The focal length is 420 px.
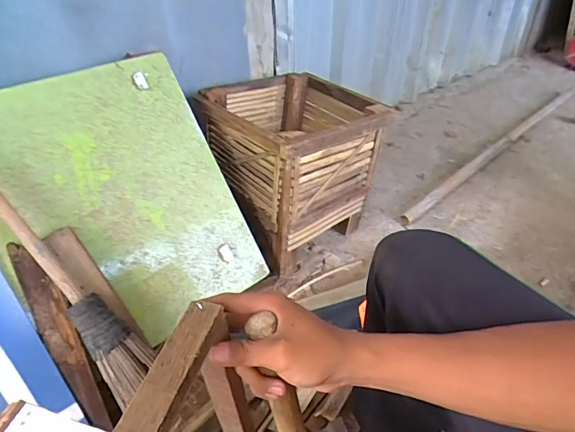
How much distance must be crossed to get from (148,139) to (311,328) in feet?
2.19

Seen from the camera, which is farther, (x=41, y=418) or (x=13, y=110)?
(x=13, y=110)

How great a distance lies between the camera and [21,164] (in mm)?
773

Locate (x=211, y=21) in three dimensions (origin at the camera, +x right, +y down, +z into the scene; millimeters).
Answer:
(-187, -478, 1042)

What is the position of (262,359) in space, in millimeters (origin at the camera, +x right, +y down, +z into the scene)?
(-20, 117, 346)

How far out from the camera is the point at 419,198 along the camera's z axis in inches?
57.66

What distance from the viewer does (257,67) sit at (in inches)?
46.50

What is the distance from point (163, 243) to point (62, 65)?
17.29 inches

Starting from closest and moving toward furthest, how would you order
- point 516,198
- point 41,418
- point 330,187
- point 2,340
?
point 41,418 < point 2,340 < point 330,187 < point 516,198

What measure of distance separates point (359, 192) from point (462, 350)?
0.82 meters

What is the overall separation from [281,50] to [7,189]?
2.660ft

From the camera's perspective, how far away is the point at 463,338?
37.5cm

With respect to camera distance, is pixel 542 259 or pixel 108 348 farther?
pixel 542 259

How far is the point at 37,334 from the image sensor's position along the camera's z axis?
0.75m

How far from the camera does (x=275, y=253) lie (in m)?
1.06

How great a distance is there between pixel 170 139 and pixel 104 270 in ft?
0.99

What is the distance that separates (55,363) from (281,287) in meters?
0.51

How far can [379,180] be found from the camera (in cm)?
142.9

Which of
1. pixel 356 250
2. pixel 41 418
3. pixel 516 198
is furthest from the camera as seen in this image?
pixel 516 198

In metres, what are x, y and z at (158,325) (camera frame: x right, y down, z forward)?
(-0.269, 0.228, 0.882)

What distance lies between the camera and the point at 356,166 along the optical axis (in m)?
1.09

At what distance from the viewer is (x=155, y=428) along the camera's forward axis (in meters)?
0.28

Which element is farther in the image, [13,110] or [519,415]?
[13,110]
